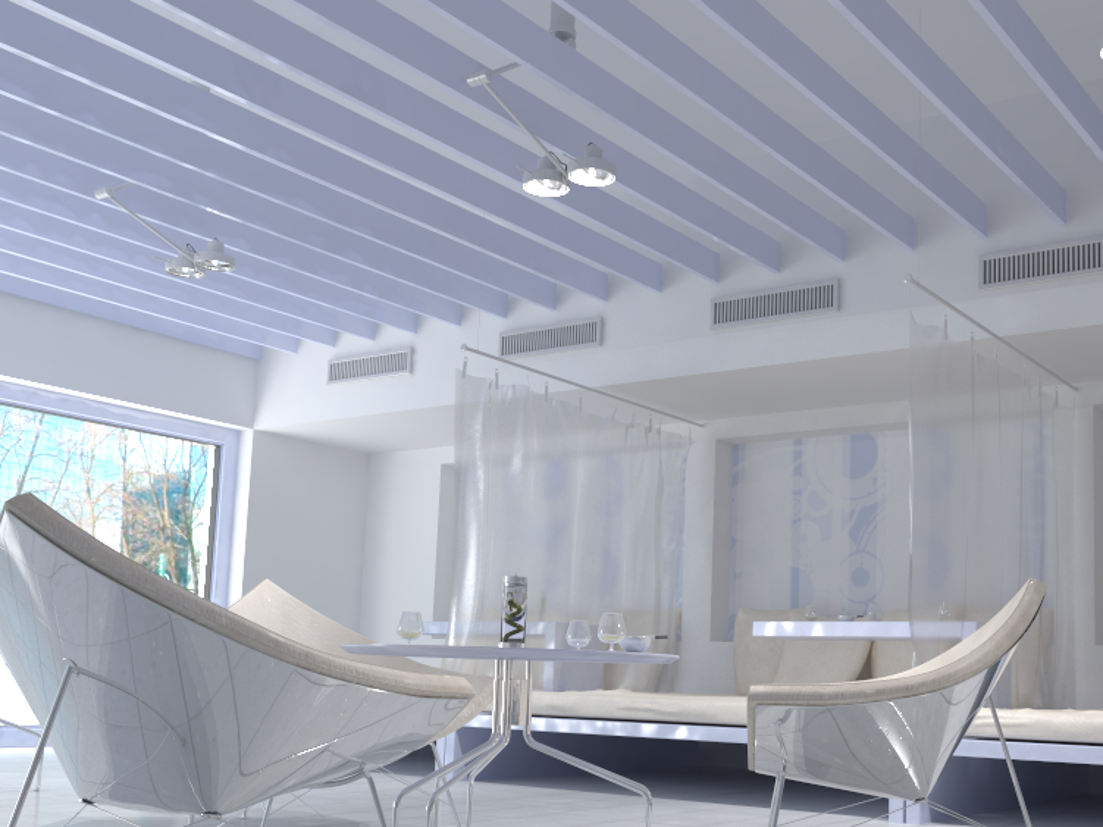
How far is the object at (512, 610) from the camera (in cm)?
325.8
